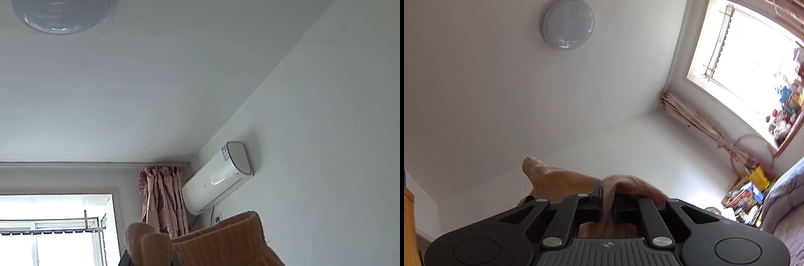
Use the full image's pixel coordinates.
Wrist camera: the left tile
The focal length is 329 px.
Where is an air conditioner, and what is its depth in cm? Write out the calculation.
Pixel: (218, 178)
Opposite edges: (205, 163), (229, 193)
Size in the image = sqrt((229 - 205)^2 + (193 - 163)^2) = 38 px
True size ≈ 29.8 cm
Distance from the camera = focal length * true size / size in the image = 329 * 29.8 / 38 = 258.0 cm
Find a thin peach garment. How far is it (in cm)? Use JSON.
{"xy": [152, 254], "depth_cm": 11.7}
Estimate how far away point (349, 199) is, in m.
1.508
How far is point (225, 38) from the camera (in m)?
1.748
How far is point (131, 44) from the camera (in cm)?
172.8
